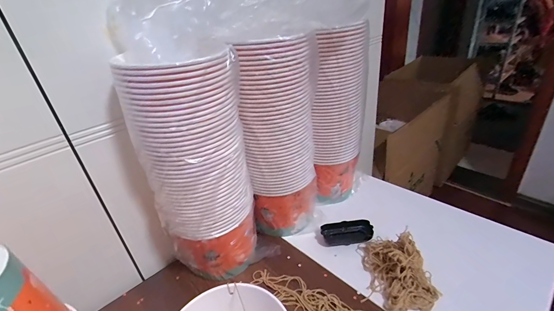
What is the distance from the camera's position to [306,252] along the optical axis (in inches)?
23.86

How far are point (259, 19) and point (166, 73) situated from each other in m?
0.178

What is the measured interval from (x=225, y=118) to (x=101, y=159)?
23.9 centimetres

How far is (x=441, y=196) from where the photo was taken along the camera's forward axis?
2.063 m

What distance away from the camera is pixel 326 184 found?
0.703 m

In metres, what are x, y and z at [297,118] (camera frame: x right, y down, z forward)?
(0.038, -0.067, 0.512)

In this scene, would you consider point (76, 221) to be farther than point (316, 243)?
No

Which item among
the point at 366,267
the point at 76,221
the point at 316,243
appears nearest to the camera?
the point at 76,221

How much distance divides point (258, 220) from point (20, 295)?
437mm

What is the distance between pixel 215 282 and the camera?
22.04 inches

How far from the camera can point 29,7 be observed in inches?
16.16

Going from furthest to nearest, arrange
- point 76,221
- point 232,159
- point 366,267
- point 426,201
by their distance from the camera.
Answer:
1. point 426,201
2. point 366,267
3. point 76,221
4. point 232,159

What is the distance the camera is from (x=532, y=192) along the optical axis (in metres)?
1.819

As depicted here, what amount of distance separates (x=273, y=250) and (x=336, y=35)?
0.457m

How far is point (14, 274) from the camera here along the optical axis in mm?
282

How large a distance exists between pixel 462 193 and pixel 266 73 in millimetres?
2093

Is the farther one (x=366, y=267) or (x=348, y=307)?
(x=366, y=267)

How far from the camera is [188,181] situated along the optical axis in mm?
426

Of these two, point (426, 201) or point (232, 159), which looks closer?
point (232, 159)

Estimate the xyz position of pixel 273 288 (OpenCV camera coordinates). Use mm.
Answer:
(-7, 253, 528)

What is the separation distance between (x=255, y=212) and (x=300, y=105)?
11.24 inches

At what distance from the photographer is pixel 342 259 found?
1.907 feet

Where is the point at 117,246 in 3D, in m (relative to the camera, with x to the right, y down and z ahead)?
(-0.318, 0.182, 0.554)
